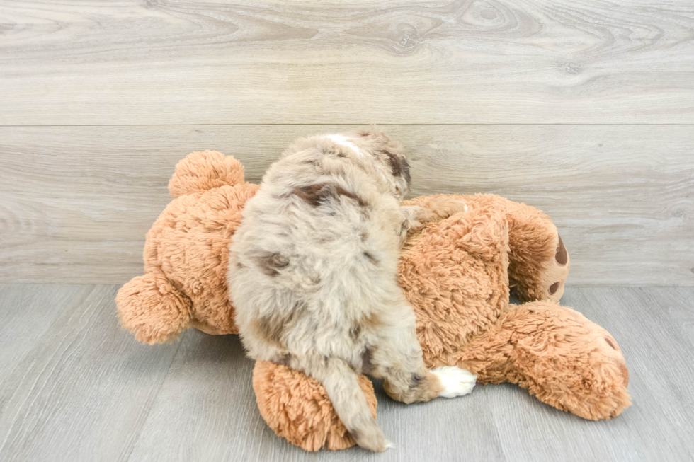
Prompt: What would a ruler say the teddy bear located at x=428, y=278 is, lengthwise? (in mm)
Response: 545

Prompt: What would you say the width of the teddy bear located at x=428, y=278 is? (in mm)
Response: 286

